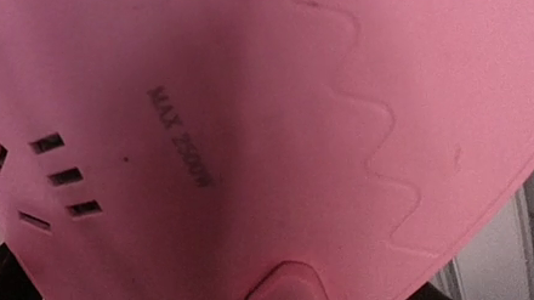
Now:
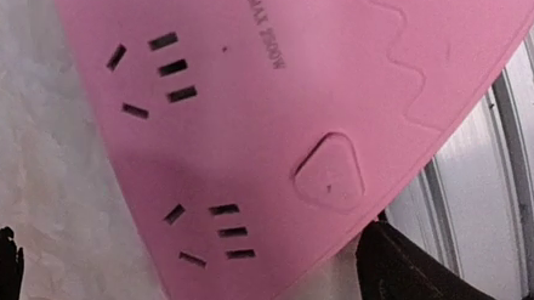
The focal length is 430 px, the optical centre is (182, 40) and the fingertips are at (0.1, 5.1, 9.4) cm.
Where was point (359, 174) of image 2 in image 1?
out of view
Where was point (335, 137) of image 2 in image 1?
[292, 271]
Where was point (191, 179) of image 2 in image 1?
[116, 298]
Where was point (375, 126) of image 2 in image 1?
[348, 249]
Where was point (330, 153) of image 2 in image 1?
[287, 290]
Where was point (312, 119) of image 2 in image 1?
[258, 246]
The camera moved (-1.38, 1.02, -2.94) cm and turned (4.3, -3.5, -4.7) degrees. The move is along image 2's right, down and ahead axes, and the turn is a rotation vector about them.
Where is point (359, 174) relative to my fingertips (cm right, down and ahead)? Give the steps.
Match in image 1: out of view, so can't triangulate
Depth ≈ 7.8 cm
Right of the camera ≈ 3.5 cm
Down from the camera ≈ 2.7 cm
Offset = (right, down, depth) - fingertips = (3.5, 2.7, 7.8) - (0.1, 5.1, 9.4) = (3.4, -2.4, -1.6) cm
Between the fingers? no
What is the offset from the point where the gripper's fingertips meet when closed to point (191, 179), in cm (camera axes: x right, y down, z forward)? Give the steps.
Match in image 1: (116, 298)
Lens distortion: too large to triangulate
Depth ≈ 9.7 cm
Right of the camera = (x - centre x) * depth / focal length = (191 - 182) * 9.7 / 430 = 0.2 cm
Down from the camera = (y - centre y) * depth / focal length = (179 - 40) * 9.7 / 430 = 3.1 cm
Offset = (right, down, depth) - fingertips = (0.2, 3.1, 9.7) - (0.1, 5.1, 9.4) = (0.1, -2.0, 0.3) cm
Between the fingers? maybe
